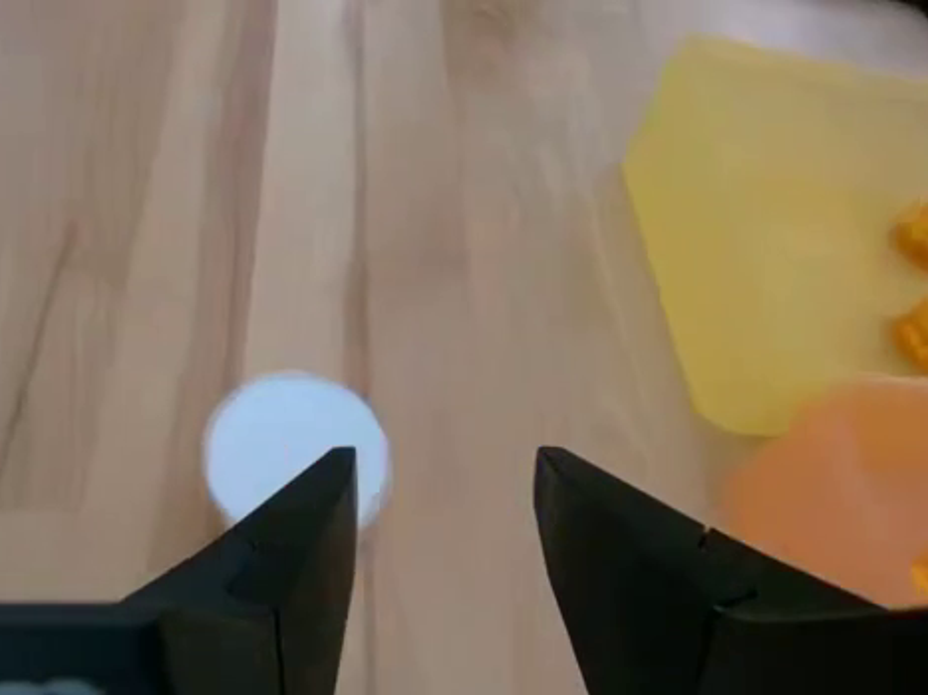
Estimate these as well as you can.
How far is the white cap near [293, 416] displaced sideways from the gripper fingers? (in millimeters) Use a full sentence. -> For the fingers to line up with the white cap near [293, 416], the hand should shift 33 millimeters left.
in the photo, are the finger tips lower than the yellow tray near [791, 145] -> Yes.
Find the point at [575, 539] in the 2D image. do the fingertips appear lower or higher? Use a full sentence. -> In the 2D image, the fingertips appear higher than the point at [575, 539].
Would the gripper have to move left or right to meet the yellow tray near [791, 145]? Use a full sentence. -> To reach the yellow tray near [791, 145], the hand has to go right.
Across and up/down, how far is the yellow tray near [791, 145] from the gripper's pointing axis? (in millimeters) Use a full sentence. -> In the end effector's frame, pointing the fingers straight at the yellow tray near [791, 145] calls for a shift of 216 millimeters right and 43 millimeters up.
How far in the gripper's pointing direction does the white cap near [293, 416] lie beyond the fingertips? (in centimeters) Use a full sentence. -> Moving straight along its axis, the tool tip reaches the level of the white cap near [293, 416] after 5.2 centimeters.
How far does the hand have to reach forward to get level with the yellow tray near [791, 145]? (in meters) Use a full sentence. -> The along-axis distance from the fingertips to the yellow tray near [791, 145] works out to 0.279 meters.
